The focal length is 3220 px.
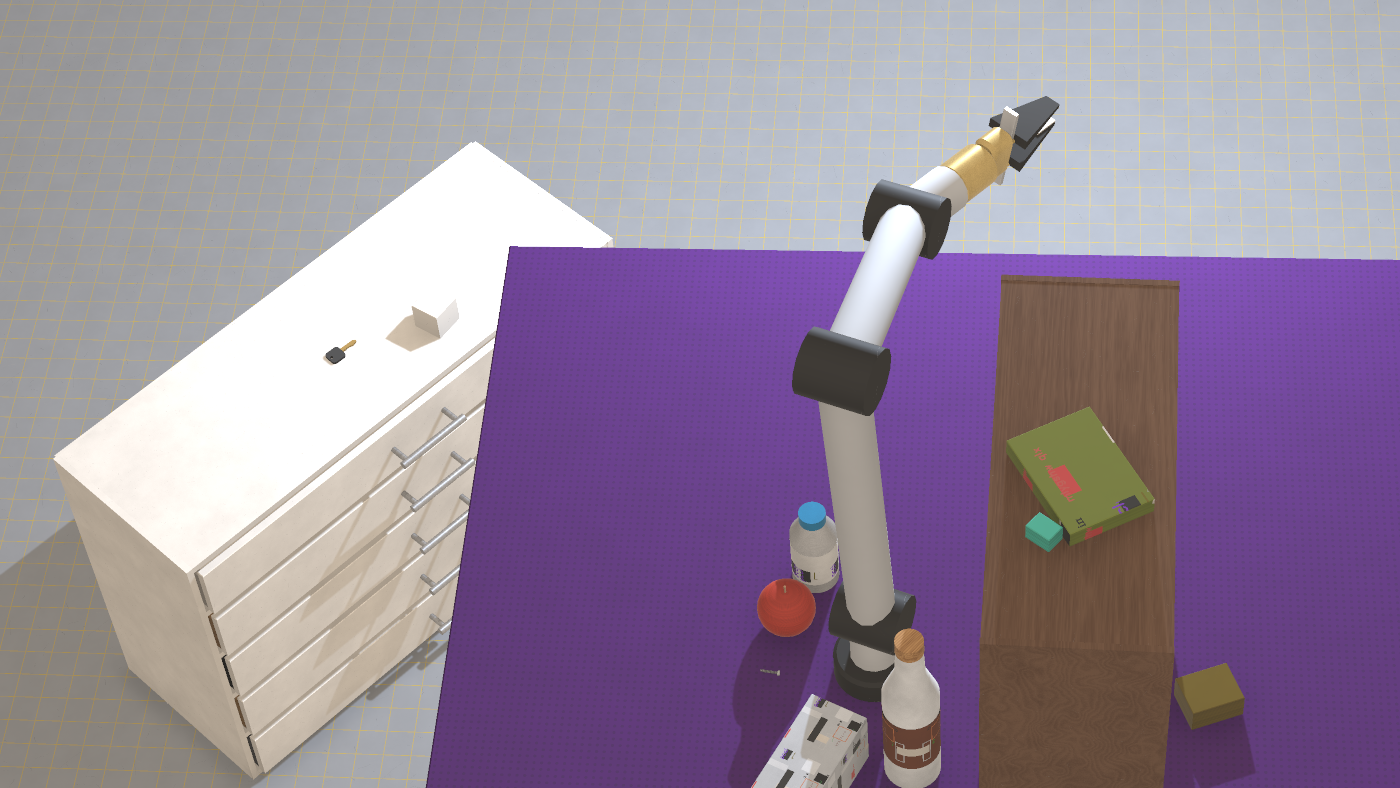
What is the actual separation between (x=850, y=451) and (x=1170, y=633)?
363mm

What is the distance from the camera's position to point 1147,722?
3017 millimetres

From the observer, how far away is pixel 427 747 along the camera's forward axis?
4457 millimetres

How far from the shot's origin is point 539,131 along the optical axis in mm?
5187

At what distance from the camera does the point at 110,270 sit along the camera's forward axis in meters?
5.058

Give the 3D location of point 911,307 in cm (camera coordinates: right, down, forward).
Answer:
(25.0, -10.2, 380.6)

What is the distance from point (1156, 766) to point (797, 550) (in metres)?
0.573

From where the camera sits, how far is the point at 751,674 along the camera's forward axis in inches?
137.52

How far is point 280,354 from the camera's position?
4286 mm

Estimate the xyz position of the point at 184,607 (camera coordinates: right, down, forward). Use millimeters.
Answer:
(-667, 276, 4169)

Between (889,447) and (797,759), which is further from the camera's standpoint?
(889,447)

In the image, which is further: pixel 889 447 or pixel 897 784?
pixel 889 447

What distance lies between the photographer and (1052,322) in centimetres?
318.0

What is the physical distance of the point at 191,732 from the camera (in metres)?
4.499

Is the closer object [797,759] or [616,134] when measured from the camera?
[797,759]

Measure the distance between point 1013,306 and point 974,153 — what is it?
0.256 meters

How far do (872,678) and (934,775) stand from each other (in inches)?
4.99
